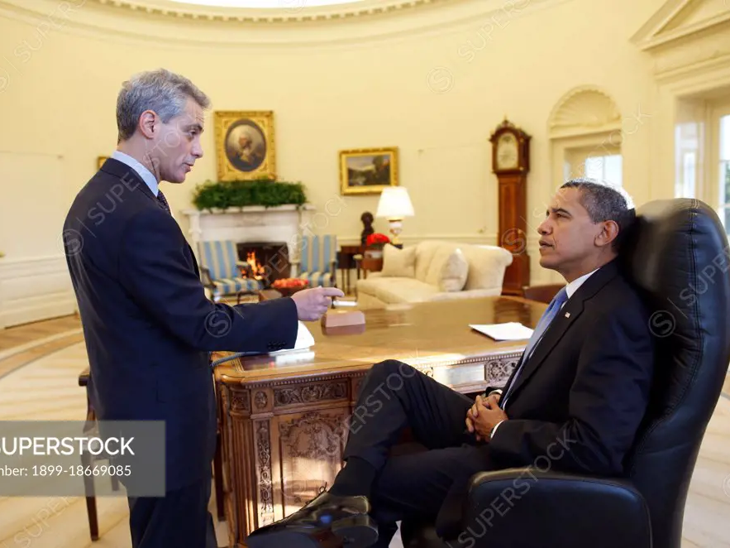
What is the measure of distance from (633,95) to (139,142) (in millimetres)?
7714

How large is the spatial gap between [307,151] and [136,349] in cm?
949

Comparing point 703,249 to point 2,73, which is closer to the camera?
point 703,249

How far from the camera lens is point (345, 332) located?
9.80ft

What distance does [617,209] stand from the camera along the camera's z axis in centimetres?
192

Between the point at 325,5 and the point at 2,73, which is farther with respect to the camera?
the point at 325,5

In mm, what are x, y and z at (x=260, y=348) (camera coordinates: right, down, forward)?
(-300, 215, 1661)

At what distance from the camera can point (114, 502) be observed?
313cm

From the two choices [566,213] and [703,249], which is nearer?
[703,249]

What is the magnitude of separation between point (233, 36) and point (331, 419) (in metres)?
9.54

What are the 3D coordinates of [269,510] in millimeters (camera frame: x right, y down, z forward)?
(-396, 973, 2383)

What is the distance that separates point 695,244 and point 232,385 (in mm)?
1651

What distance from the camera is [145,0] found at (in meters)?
9.44

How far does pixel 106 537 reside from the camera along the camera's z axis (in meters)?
2.75

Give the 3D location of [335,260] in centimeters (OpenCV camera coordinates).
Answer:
(-47, -21, 906)

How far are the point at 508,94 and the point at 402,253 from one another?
11.8ft

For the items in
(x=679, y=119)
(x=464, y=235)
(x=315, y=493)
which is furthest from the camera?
(x=464, y=235)

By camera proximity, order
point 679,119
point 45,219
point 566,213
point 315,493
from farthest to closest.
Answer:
point 45,219 → point 679,119 → point 315,493 → point 566,213

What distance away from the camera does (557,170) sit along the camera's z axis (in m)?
9.04

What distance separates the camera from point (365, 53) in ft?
34.3

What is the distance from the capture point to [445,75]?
998cm

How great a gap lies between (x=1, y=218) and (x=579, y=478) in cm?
857

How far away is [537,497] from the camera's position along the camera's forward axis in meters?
1.57
